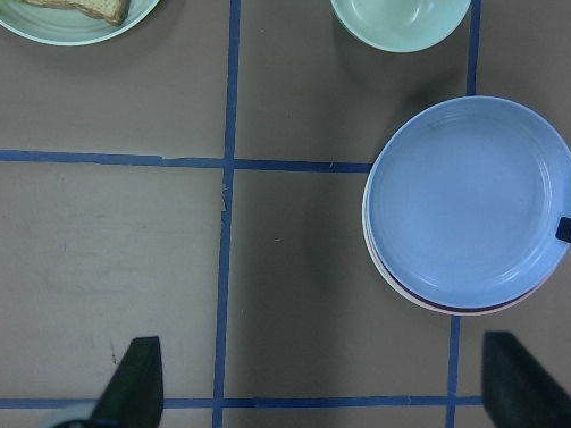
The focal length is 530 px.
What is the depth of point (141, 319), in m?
0.52
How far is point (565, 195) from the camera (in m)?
0.51
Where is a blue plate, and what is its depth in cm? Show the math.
Position in the image: (472, 184)
Edge pixels: (376, 251), (570, 154)
Apparent size = sqrt((570 - 376)**2 + (251 - 154)**2) = 217 px
Physical size ~ 20.5 cm
Distance = focal length * physical size / apparent size = 530 * 20.5 / 217 = 50.1 cm
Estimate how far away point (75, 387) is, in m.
0.52
